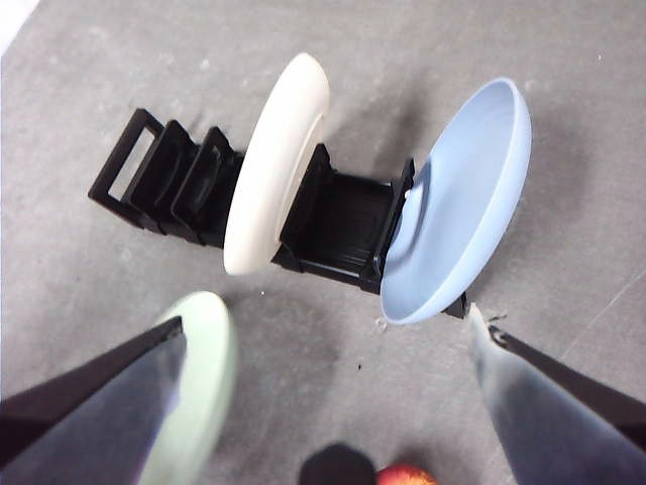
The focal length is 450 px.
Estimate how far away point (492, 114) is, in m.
0.359
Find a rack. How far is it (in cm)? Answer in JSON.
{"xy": [332, 228], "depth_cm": 47.1}
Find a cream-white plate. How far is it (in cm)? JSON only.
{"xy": [276, 161], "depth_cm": 31.2}
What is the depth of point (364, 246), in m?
0.453
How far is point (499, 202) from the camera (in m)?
0.261
